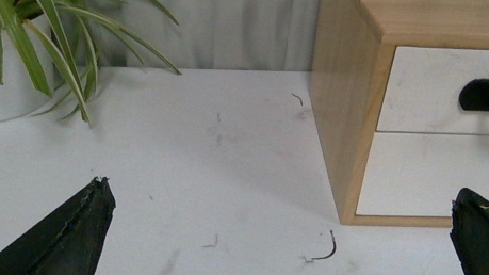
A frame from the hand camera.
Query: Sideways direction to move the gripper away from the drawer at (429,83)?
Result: left
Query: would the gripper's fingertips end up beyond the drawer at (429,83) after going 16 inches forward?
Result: yes
